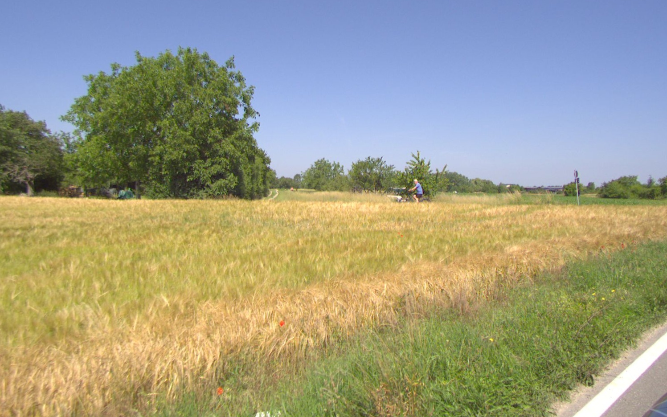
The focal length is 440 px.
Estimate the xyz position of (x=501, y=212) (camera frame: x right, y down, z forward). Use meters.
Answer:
(7.11, 0.16, 19.31)

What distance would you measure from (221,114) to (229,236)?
59.4 ft

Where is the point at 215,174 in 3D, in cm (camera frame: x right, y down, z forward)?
(-766, -212, 2831)

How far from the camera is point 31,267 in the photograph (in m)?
8.11

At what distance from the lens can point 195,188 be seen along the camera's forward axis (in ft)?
92.4

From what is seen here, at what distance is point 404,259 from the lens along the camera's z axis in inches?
329

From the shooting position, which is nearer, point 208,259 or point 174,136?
point 208,259

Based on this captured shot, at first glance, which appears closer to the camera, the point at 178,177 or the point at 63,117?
the point at 178,177

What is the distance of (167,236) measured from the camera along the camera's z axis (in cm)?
1277

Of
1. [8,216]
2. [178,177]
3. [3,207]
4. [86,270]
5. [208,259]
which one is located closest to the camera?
[86,270]

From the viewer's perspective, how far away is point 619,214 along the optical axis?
1762 centimetres

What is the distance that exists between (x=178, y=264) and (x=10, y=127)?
41.8m

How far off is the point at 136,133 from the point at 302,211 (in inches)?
634

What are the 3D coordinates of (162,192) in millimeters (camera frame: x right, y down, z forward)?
(-11185, -1000, 28417)

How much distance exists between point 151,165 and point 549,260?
2603 centimetres

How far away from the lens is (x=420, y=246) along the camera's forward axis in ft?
35.6

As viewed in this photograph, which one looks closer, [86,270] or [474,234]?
[86,270]

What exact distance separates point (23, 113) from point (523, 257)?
55.2m

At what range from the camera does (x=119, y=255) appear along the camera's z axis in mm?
9507

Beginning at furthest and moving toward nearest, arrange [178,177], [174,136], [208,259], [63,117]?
[63,117] > [178,177] > [174,136] > [208,259]

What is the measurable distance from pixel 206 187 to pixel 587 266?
945 inches

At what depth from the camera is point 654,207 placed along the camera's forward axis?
1994 centimetres

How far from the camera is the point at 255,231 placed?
13.4 metres
